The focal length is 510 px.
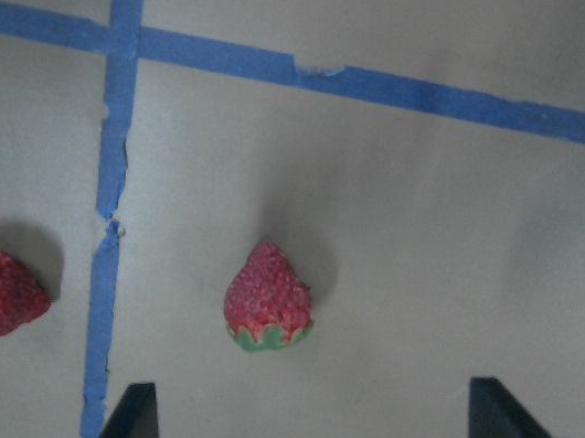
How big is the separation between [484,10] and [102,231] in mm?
146

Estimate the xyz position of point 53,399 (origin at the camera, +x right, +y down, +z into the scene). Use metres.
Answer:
(-0.101, 0.076, 0.213)

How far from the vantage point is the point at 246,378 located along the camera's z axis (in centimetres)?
21.0

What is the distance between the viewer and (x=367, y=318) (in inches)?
7.82

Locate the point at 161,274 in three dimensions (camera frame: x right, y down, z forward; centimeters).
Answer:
(-4.9, 2.1, 19.0)

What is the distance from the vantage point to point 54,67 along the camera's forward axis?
6.30 inches

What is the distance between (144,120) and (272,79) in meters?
0.044

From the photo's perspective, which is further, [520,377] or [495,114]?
[520,377]

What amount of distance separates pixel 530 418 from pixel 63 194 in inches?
6.17

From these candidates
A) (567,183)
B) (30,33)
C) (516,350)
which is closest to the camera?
(30,33)

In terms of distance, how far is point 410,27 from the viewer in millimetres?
157

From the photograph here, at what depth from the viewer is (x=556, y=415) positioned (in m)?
0.218

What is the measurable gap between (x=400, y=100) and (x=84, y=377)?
0.164 m

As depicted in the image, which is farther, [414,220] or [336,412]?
[336,412]

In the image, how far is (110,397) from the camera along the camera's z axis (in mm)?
213

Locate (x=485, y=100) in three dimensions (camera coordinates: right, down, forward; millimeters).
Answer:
(62, -38, 166)

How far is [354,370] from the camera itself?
0.208 meters

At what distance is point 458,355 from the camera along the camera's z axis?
206 millimetres

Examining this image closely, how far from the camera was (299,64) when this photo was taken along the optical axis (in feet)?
0.528

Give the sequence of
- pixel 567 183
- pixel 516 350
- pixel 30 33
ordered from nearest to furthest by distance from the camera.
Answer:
pixel 30 33, pixel 567 183, pixel 516 350

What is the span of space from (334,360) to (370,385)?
0.019 m

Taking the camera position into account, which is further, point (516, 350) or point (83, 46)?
point (516, 350)

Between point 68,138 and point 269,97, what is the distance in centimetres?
6.9
